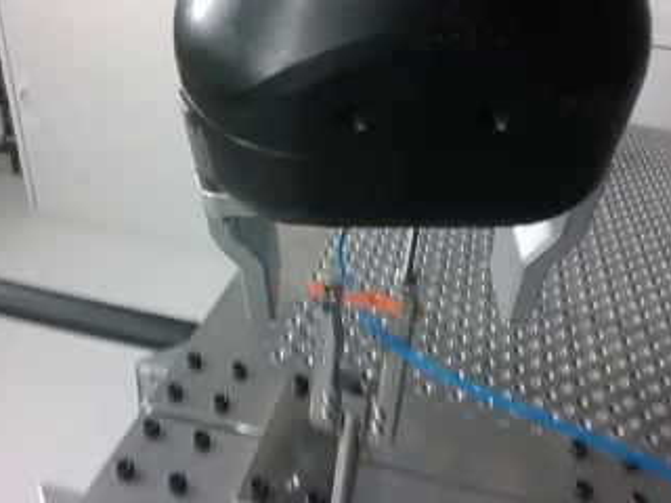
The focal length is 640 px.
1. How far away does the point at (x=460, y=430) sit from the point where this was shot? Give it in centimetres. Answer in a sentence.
The depth of the point at (x=460, y=430) is 38 centimetres.
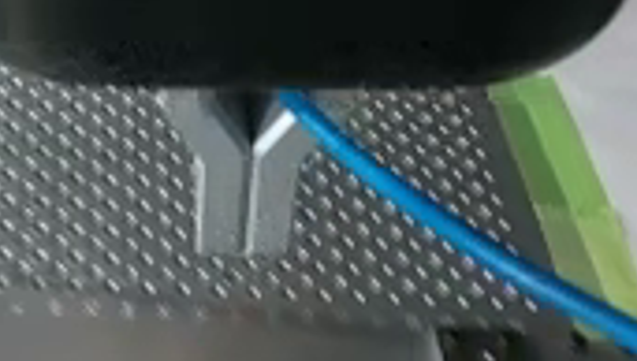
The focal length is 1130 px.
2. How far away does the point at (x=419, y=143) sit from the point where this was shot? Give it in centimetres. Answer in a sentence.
The depth of the point at (x=419, y=143) is 75 centimetres.
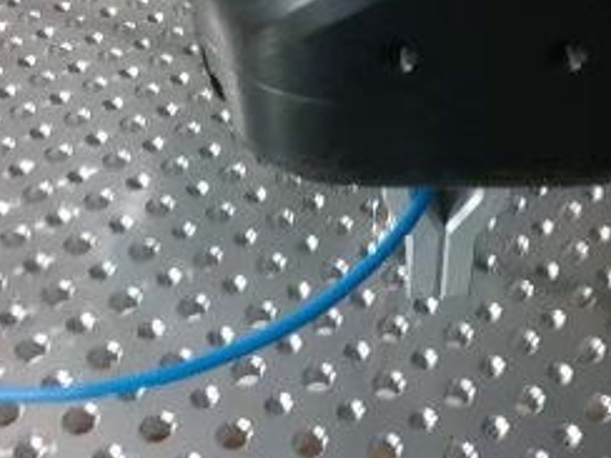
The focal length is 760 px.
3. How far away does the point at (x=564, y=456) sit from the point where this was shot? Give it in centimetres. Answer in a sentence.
The depth of the point at (x=564, y=456) is 20 centimetres.
